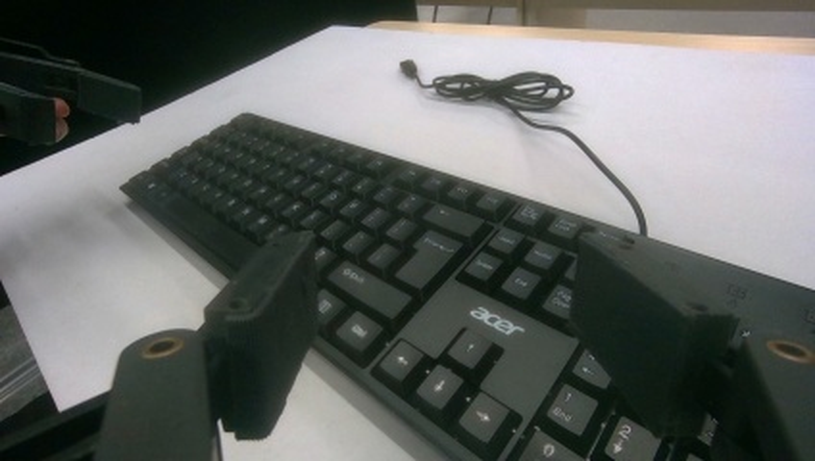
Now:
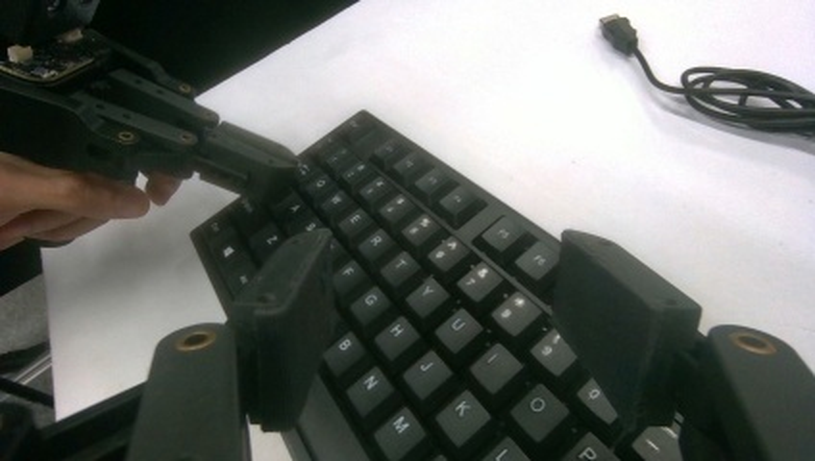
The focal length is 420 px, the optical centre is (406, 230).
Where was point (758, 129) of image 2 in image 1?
[467, 100]
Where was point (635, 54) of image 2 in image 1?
[415, 77]
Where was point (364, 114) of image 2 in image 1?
[246, 114]
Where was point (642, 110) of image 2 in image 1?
[416, 100]
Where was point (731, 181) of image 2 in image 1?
[452, 121]
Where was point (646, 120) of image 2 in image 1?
[417, 103]
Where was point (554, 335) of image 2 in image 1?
[346, 174]
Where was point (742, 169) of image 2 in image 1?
[458, 116]
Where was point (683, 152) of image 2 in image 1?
[432, 114]
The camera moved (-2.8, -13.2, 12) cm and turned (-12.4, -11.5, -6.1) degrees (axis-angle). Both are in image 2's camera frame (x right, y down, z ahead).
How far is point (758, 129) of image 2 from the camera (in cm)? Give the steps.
In image 1: (467, 100)
Lens distortion: small
Without the rotation = (467, 100) rotated by (12.4, 11.5, 6.1) degrees = (590, -6)
Shift in x = 590 − 758 = -168 px
Pixels from centre = 590 − 406 = 184 px
Depth = (focal length × move right − pixels from centre × move ahead) / shift = (420 × (-2.8) − 184 × 12) / (-168) = (-1176 − 2208) / (-168) = -3384 / (-168) = 20.1 cm
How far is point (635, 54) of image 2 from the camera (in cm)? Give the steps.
In image 1: (415, 77)
Lens distortion: small
Without the rotation = (415, 77) rotated by (12.4, 11.5, 6.1) degrees = (531, -37)
Shift in x = 531 − 635 = -104 px
Pixels from centre = 531 − 406 = 125 px
Depth = (focal length × move right − pixels from centre × move ahead) / shift = (420 × (-2.8) − 125 × 12) / (-104) = (-1176 − 1500) / (-104) = -2676 / (-104) = 25.7 cm
